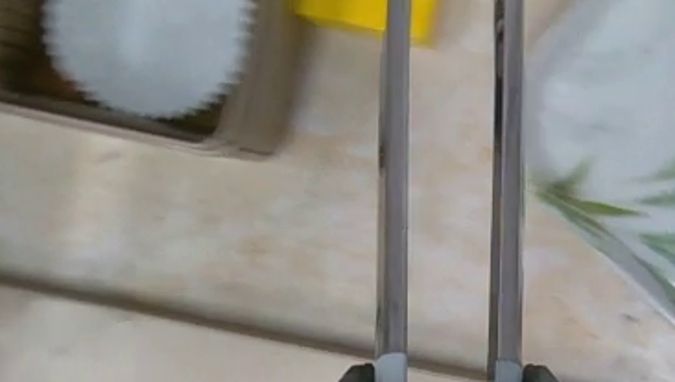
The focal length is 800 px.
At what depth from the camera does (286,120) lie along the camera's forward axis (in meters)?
0.339

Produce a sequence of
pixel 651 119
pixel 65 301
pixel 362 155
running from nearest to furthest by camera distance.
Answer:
pixel 651 119, pixel 362 155, pixel 65 301

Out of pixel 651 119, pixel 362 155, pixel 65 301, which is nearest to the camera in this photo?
pixel 651 119

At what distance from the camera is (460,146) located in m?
0.329

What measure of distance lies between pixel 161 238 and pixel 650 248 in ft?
0.673

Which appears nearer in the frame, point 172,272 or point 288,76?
point 288,76

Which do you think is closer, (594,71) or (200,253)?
(594,71)

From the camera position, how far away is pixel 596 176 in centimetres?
31.3

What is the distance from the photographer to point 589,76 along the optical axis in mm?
314

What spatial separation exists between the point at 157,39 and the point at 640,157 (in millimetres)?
198

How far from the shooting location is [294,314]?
0.344m

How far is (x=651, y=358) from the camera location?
1.023ft

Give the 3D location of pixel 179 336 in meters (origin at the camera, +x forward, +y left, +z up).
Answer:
(0.353, 0.066, -0.063)

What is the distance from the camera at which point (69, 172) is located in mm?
364

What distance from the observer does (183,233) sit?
35.4 centimetres

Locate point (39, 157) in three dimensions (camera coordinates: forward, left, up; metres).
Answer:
(0.367, 0.124, 0.013)

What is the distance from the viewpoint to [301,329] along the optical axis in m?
0.343

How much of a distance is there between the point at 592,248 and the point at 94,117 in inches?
7.77

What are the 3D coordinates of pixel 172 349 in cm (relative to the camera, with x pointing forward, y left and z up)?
(35.3, 6.9, -6.8)

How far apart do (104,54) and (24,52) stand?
0.090ft

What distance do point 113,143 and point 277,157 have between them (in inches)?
2.77

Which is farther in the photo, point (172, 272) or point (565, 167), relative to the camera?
point (172, 272)

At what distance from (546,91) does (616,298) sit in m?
0.090
